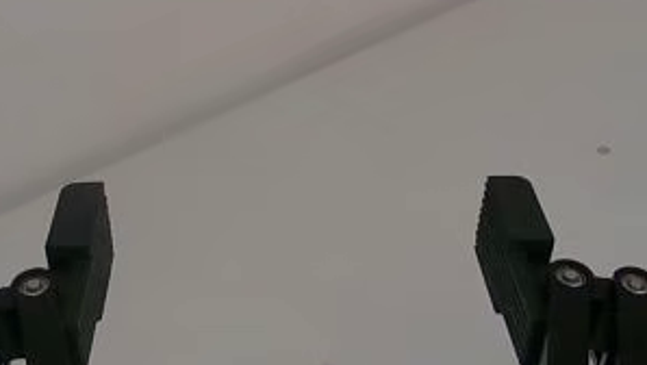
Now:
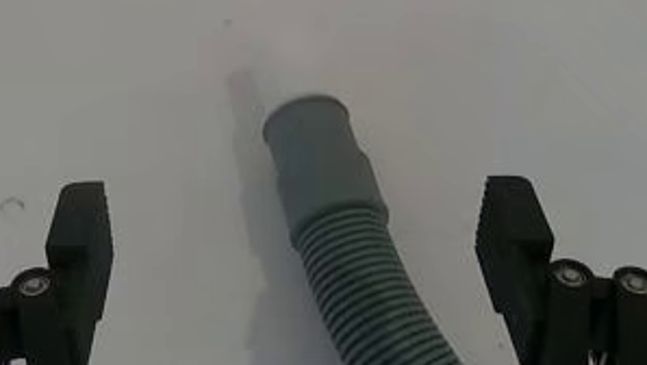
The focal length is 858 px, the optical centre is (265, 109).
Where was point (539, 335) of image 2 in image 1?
on the gripper
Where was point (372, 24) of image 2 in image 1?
[460, 359]
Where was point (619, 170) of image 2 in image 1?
out of view
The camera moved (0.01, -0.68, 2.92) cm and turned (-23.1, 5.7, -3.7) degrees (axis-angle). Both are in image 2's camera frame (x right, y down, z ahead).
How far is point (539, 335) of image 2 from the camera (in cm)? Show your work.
In image 1: it moves with the camera, so can't triangulate
Depth by eye ≈ 14.1 cm
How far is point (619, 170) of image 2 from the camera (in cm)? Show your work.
In image 1: out of view, so can't triangulate
Depth by eye ≈ 25.5 cm
